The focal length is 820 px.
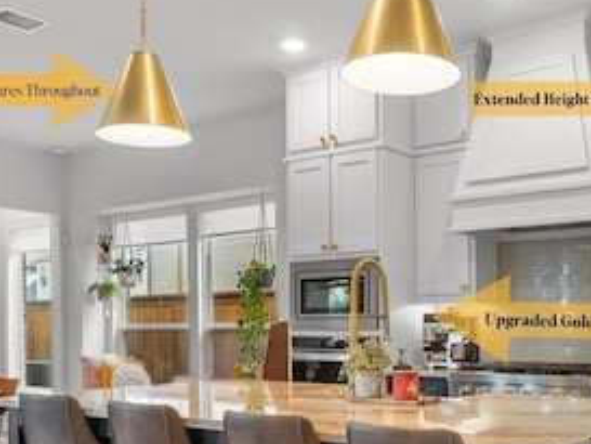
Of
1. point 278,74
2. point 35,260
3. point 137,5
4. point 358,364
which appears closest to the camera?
point 358,364

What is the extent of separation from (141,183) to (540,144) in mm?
4174

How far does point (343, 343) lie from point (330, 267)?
1.66 feet

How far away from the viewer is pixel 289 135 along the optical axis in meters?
5.67

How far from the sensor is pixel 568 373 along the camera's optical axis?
4.26m

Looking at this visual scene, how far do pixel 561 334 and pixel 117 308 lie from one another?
4.69 m

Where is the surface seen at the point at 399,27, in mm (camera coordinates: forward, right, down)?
(2355, 296, -536)

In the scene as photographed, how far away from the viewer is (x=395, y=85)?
8.98ft

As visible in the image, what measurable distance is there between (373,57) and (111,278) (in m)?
6.14

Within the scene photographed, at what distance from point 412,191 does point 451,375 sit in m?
1.30

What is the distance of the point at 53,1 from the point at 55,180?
3.91m

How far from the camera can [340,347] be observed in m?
5.19

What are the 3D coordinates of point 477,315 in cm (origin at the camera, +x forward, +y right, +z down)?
(500, 114, 58)

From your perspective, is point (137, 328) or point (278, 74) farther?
point (137, 328)

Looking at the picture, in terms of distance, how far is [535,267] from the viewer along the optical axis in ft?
16.3

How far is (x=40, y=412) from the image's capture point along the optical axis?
2.96 m

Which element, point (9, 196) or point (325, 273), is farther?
point (9, 196)

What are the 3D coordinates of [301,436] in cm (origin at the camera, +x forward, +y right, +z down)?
(214, 2, 58)

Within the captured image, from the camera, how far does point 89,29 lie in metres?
5.11

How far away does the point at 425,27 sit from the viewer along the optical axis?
7.74 feet

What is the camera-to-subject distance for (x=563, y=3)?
449 cm

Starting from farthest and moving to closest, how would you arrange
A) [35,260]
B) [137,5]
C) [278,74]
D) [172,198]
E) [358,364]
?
[35,260] → [172,198] → [278,74] → [137,5] → [358,364]
